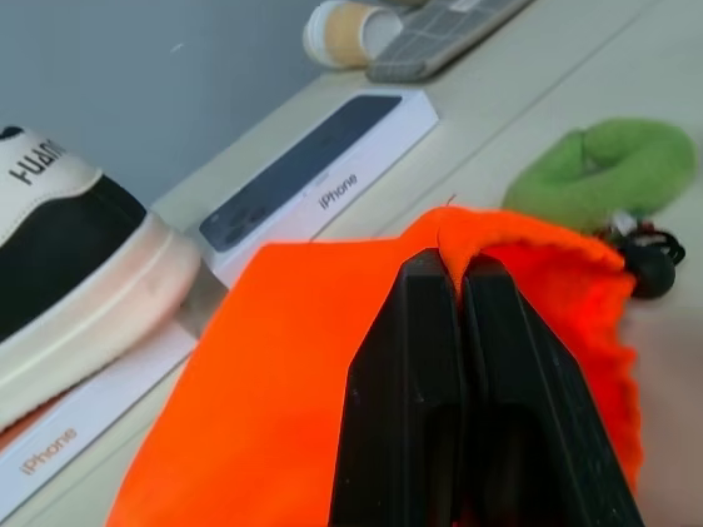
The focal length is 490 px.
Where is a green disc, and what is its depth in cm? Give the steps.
Position in the image: (611, 164)
Opposite edges: (503, 202), (695, 150)
Apparent span = √((695 - 503)² + (202 - 150)²) = 199 px
Actual span ≈ 7.2 cm
Depth = focal length × actual span / apparent span = 490 × 7.2 / 199 = 17.7 cm
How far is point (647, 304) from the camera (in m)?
0.15
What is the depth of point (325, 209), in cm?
30.3
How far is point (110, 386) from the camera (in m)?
0.26
